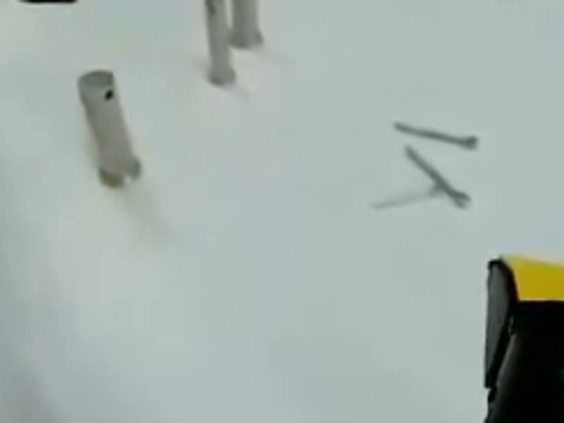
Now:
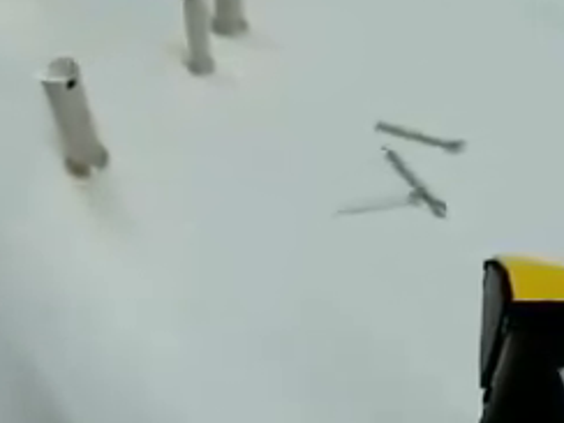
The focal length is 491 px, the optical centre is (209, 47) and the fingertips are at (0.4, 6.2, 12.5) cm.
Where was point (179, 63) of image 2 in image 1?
[201, 75]
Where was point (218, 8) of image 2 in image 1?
[235, 21]
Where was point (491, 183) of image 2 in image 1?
[504, 175]
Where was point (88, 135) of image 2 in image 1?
[123, 146]
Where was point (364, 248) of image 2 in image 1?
[391, 239]
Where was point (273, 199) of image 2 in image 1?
[302, 199]
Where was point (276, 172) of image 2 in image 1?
[302, 173]
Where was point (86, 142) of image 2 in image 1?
[121, 153]
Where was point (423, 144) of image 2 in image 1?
[439, 141]
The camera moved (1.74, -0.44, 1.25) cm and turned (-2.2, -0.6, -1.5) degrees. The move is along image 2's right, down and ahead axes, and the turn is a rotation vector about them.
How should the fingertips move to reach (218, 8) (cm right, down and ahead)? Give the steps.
In image 1: (235, 21)
Lens distortion: small
Corrected for the turn = (235, 21) rotated by (2.2, 0.6, 1.5) degrees = (241, 3)
Shift in x = 241 - 218 = 23 px
Pixels from centre = 241 - 209 = 32 px
Depth = (focal length * move right - pixels from centre * move ahead) / shift = (491 * 1.74 - 32 * 1.25) / 23 = (854.34 - 40) / 23 = 814.34 / 23 = 35.4 cm
Right of the camera = (x - centre x) * depth / focal length = (218 - 209) * 35.4 / 491 = 0.6 cm
Down from the camera = (y - centre y) * depth / focal length = (8 - 47) * 35.4 / 491 = -2.8 cm
From the fingertips = (right, down, depth) - fingertips = (0.6, -2.8, 35.4) - (0.4, 6.2, 12.5) = (0.2, -9.0, 22.9) cm
Between the fingers? no
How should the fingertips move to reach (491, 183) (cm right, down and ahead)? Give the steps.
In image 1: (504, 175)
Lens distortion: too large to triangulate
Depth ≈ 22.1 cm
Right of the camera ≈ 14.8 cm
Down from the camera ≈ 7.2 cm
From the fingertips = (right, down, depth) - fingertips = (14.8, 7.2, 22.1) - (0.4, 6.2, 12.5) = (14.4, 1.0, 9.6) cm
Between the fingers? no
